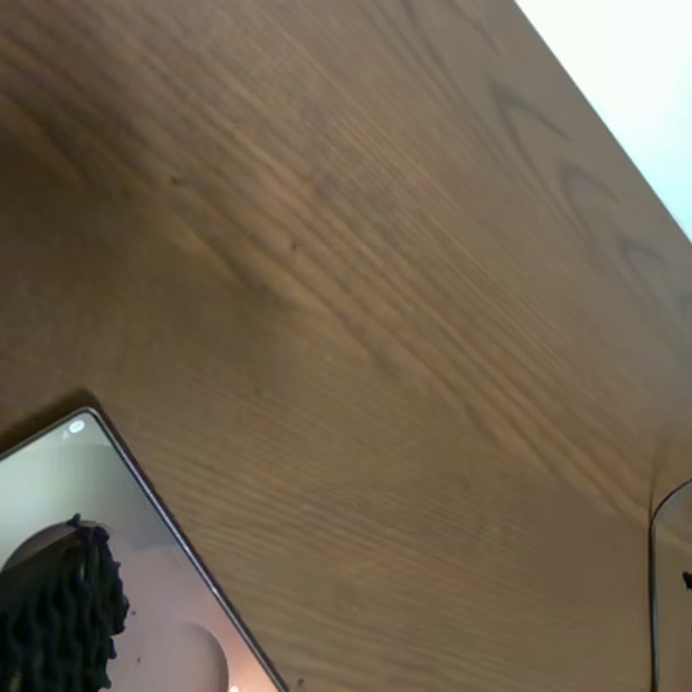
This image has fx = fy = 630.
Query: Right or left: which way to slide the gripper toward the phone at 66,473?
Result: Left
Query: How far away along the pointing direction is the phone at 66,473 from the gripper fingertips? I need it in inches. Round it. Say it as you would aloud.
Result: Four inches
